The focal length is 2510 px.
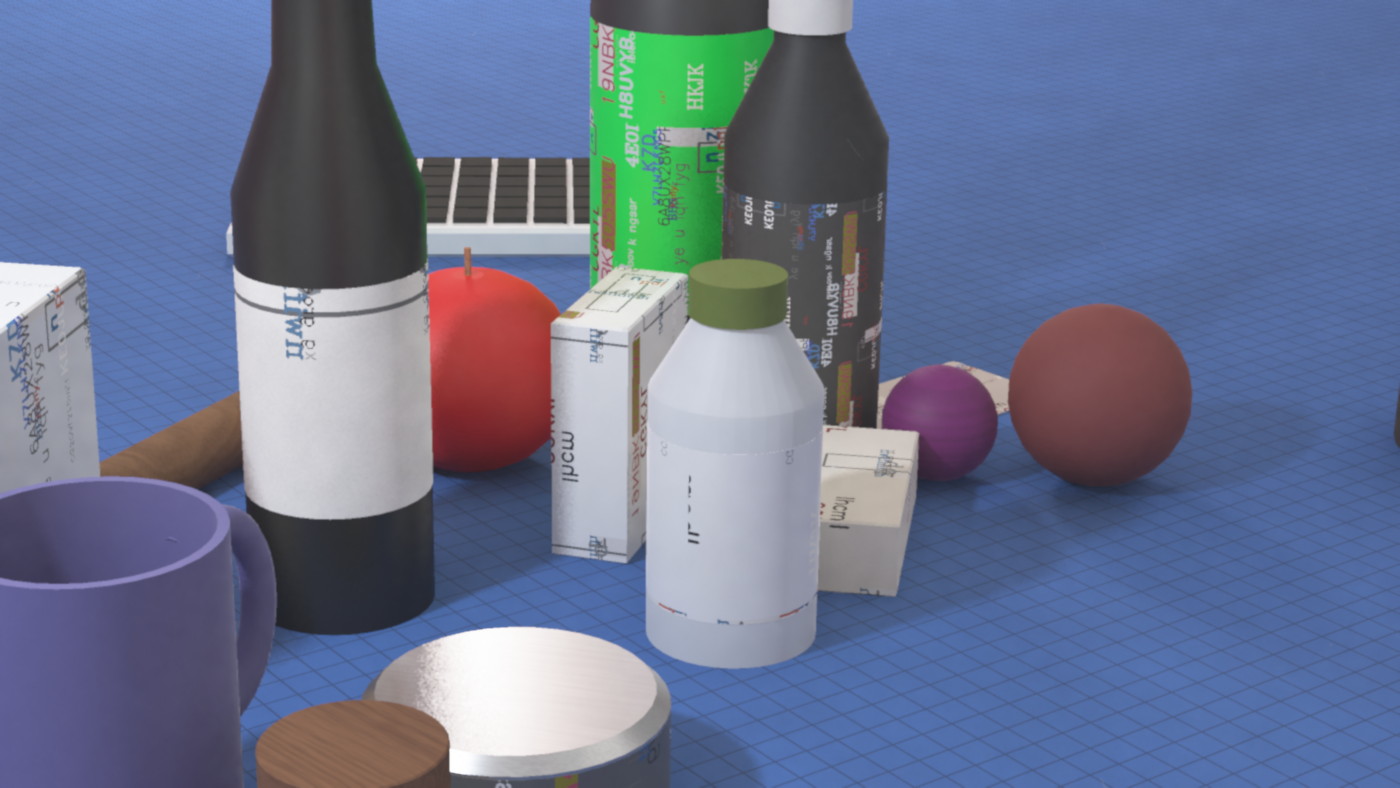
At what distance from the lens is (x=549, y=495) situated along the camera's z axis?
0.906m

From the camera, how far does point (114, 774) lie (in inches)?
24.22

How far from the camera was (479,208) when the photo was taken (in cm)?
119.5

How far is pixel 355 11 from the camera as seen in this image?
2.448ft

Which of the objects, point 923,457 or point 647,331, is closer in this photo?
point 647,331

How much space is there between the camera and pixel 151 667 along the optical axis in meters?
0.611

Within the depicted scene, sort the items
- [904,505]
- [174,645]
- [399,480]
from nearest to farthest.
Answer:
[174,645], [399,480], [904,505]

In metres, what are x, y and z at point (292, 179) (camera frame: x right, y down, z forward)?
(-0.122, -0.064, 0.748)

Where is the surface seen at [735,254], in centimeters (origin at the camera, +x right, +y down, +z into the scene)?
(1.3, -5.1, 91.1)

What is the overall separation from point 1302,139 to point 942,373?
1.909 ft

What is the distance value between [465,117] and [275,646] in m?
0.689

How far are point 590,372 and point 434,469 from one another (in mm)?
122

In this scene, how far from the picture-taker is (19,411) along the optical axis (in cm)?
69.5

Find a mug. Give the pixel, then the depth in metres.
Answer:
(128, 641), 0.605 metres

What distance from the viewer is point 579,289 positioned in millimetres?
1135

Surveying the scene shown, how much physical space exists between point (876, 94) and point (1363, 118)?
285mm

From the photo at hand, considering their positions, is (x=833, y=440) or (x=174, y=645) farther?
(x=833, y=440)

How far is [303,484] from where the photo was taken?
778 mm
